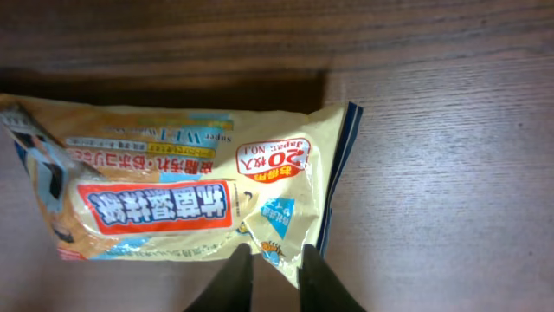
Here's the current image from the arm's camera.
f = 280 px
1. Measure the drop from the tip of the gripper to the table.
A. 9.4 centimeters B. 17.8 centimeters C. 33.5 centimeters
A
